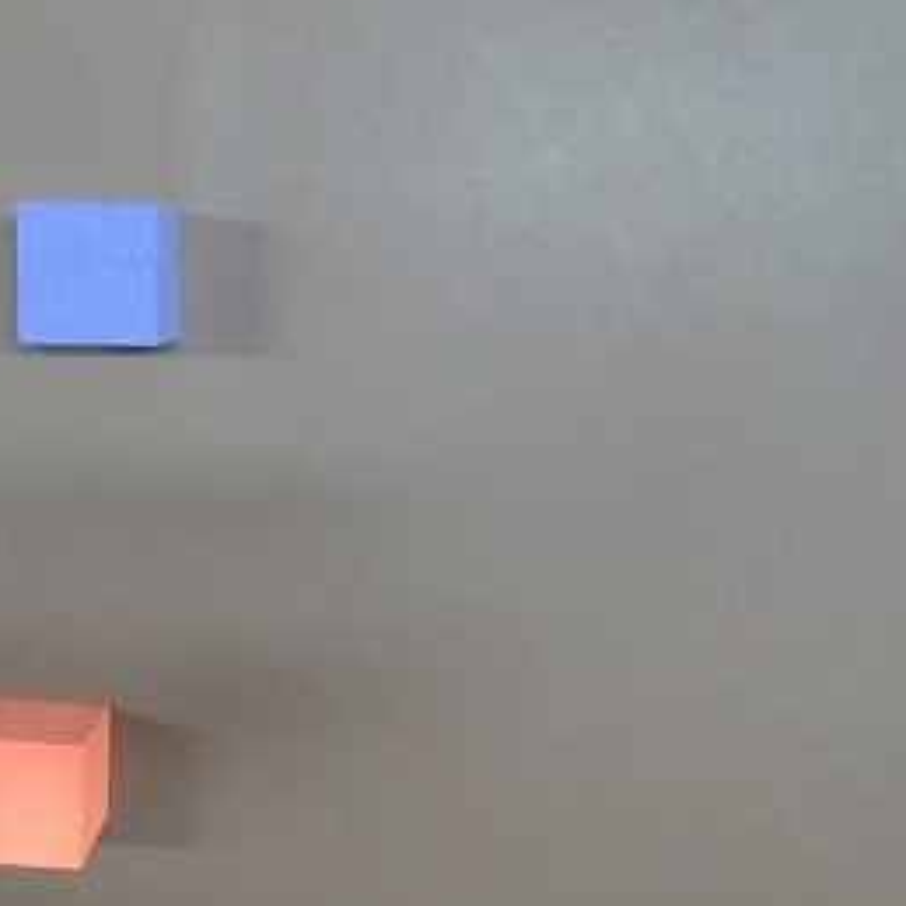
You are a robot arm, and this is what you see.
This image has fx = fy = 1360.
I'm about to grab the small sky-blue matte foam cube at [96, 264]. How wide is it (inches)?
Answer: 2.7 inches
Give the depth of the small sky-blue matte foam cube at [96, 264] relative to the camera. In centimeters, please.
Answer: 57.8 centimeters
